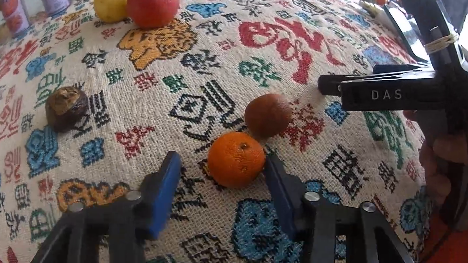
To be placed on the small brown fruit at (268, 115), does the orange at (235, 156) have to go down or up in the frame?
Up.
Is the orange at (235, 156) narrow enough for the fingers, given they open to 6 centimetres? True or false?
True.
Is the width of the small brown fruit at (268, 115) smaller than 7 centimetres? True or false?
True.
